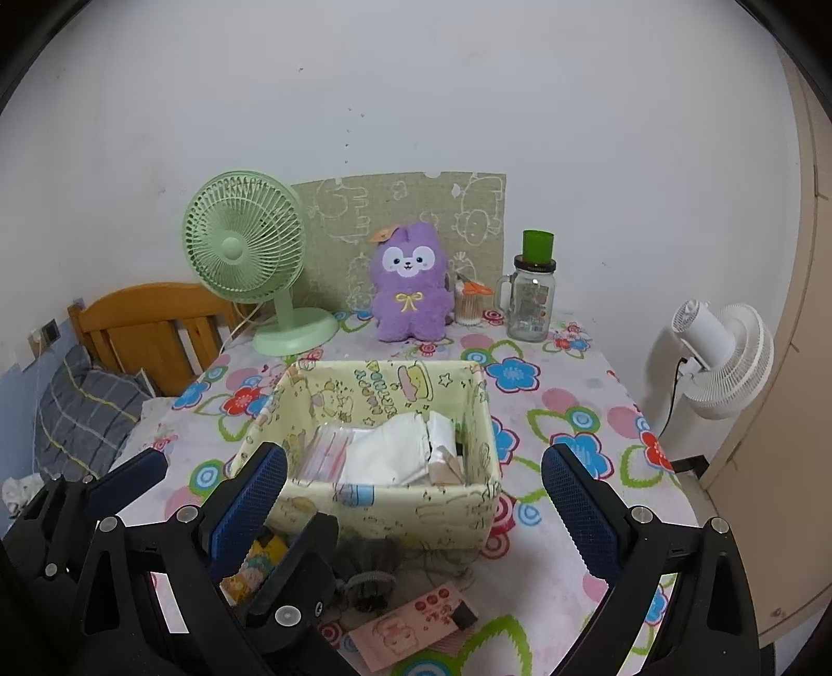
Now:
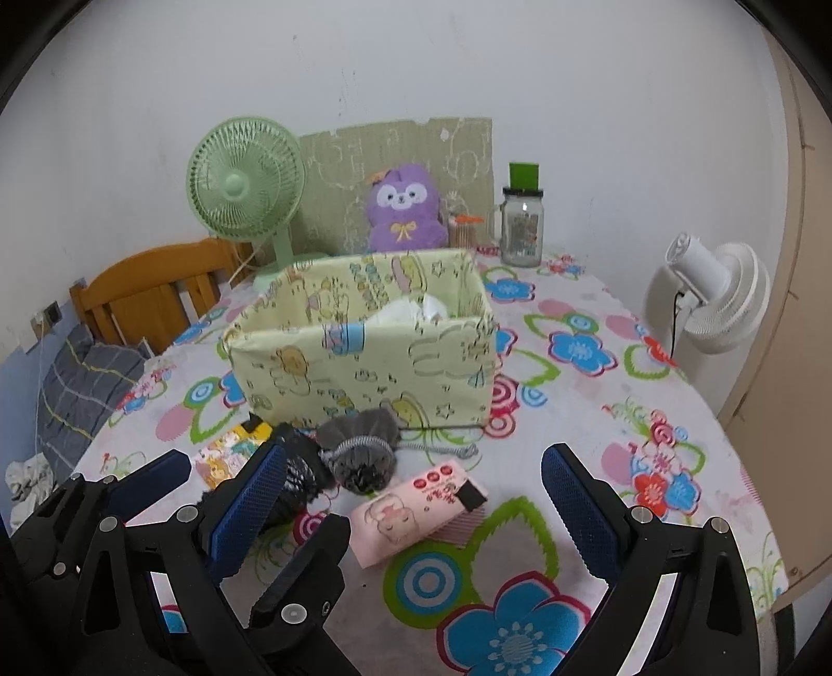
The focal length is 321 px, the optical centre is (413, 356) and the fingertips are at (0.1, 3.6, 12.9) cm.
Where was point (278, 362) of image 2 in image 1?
[289, 503]
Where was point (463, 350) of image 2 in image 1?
[467, 509]
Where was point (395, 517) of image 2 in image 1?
[399, 633]
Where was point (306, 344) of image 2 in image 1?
[316, 498]
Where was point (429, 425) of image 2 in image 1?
[430, 548]
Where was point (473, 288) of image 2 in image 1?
[481, 429]
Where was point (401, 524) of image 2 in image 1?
[403, 640]
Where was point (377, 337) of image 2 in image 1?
[387, 501]
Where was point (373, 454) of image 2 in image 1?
[380, 587]
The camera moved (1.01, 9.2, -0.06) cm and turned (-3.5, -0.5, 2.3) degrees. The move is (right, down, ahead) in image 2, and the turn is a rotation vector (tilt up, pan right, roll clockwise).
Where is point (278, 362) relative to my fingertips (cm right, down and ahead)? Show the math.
In image 1: (289, 503)
Lens distortion: too large to triangulate
Estimated depth ≈ 20.6 cm
Right of the camera ≈ -9.2 cm
Down from the camera ≈ 0.4 cm
Offset = (right, down, depth) - fingertips = (-9.2, 0.4, 20.6) - (0.1, 3.6, 12.9) = (-9.3, -3.2, 7.7) cm
Between the fingers? no
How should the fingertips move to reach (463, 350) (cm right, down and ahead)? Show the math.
In image 1: (467, 509)
Lens distortion: too large to triangulate
Estimated depth ≈ 19.9 cm
Right of the camera = (x - centre x) × depth / focal length = (463 - 413) × 19.9 / 321 = 3.1 cm
Down from the camera = (y - centre y) × depth / focal length = (350 - 356) × 19.9 / 321 = -0.4 cm
Offset = (right, down, depth) - fingertips = (3.1, -0.4, 19.9) - (0.1, 3.6, 12.9) = (3.0, -4.0, 7.0) cm
Between the fingers? no
